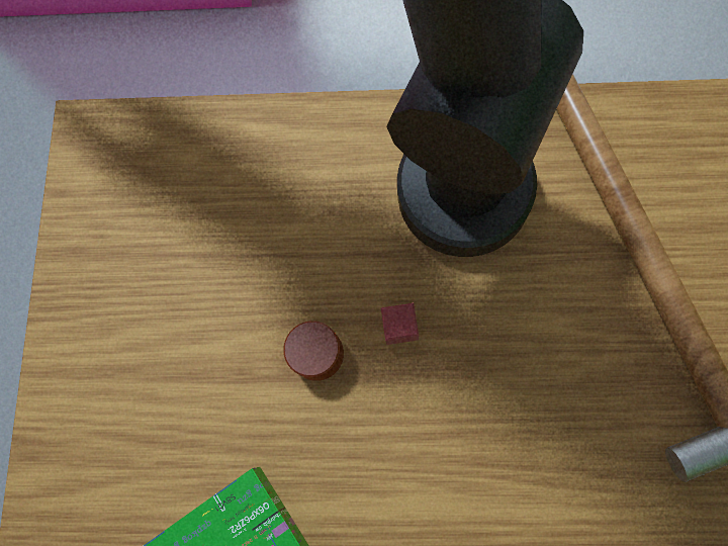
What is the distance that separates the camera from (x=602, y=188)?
20.80 inches

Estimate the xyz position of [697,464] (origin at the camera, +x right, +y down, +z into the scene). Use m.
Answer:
(0.243, 0.140, 0.461)

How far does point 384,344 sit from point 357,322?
1.16 inches

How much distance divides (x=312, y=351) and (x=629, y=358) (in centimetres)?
25.2

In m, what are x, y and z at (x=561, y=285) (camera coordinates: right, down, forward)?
(0.164, 0.011, 0.528)

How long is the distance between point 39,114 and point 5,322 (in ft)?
1.508

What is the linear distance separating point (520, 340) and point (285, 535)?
235mm

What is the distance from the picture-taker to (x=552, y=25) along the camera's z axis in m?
0.354

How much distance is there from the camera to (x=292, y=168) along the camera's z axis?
57.3cm

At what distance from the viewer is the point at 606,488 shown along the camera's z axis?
0.486 metres

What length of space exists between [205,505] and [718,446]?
38.0 centimetres

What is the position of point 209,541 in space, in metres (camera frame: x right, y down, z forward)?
(-0.113, 0.197, 0.473)

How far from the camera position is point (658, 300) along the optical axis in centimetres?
50.2

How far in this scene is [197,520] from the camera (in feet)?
1.566

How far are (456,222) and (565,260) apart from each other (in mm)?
101

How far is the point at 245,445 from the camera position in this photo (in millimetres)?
515

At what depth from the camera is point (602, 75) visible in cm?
135.0

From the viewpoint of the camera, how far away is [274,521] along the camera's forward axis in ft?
1.552
